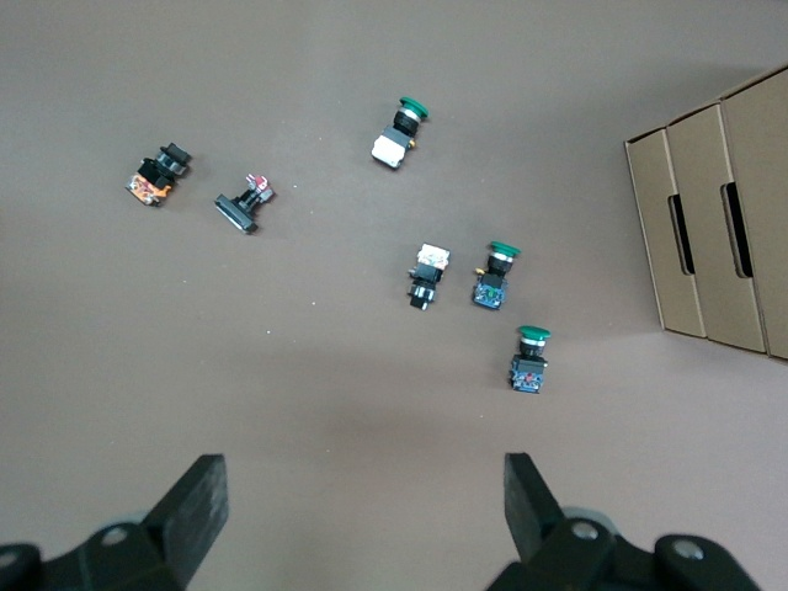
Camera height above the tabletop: 59.4 centimeters.
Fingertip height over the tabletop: 43.6 centimeters.
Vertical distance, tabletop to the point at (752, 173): 18.9 centimeters.
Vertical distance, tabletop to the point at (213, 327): 0.0 centimeters.
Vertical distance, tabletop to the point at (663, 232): 4.3 centimeters.
